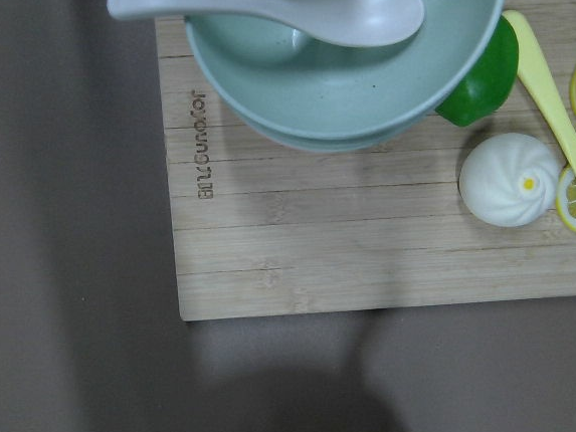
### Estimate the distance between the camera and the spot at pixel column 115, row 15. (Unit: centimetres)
20.1 centimetres

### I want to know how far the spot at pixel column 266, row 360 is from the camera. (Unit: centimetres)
33.9 centimetres

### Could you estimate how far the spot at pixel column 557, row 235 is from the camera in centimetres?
32.7 centimetres

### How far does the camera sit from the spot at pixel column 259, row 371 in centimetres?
34.0 centimetres

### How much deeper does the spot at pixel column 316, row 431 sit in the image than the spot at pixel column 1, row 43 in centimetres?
4.7 centimetres

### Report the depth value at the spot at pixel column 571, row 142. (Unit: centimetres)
31.1 centimetres

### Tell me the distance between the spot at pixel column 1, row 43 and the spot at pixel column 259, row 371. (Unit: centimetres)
28.4 centimetres

